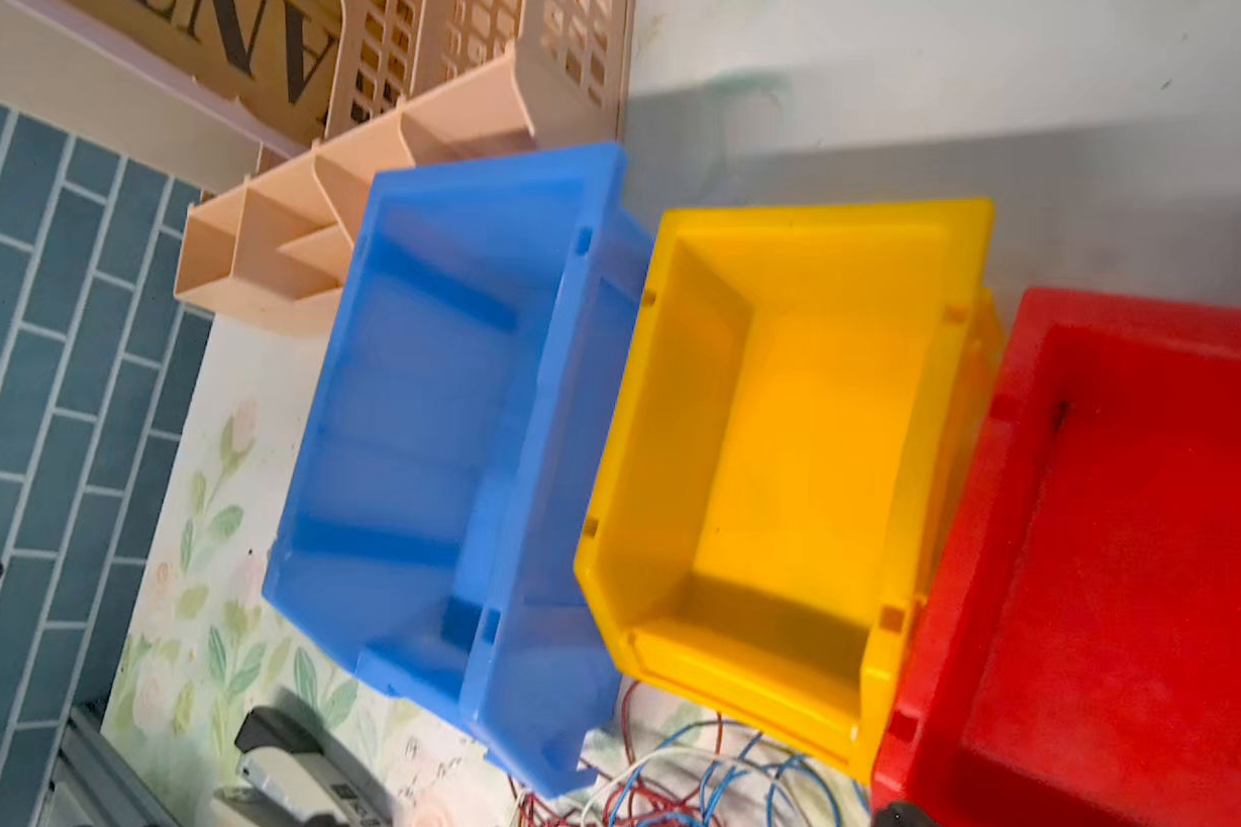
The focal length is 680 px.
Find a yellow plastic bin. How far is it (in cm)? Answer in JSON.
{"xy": [816, 346], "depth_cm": 30.9}
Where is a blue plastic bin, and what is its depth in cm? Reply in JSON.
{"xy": [473, 372], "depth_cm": 39.8}
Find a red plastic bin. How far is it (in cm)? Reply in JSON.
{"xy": [1220, 725], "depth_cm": 21.3}
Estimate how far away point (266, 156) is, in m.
0.469
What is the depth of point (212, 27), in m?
0.393
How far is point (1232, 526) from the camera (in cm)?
22.1
